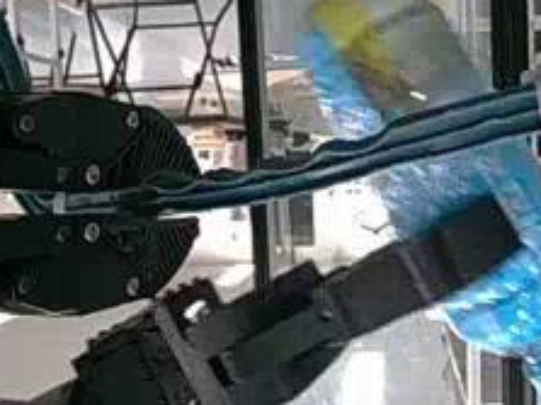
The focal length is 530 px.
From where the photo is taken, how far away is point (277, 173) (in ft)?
0.450

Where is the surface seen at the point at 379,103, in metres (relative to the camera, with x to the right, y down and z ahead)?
(0.038, -0.035, 0.180)

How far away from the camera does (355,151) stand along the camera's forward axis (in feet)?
0.426

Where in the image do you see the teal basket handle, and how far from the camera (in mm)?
(333, 161), 132 mm

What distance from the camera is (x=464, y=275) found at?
0.180 m

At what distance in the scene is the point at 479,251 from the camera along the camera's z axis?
18.0 centimetres

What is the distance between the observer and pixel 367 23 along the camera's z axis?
7.10 inches

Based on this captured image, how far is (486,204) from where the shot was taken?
7.11 inches

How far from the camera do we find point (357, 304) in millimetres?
202

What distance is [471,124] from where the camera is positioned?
120 millimetres
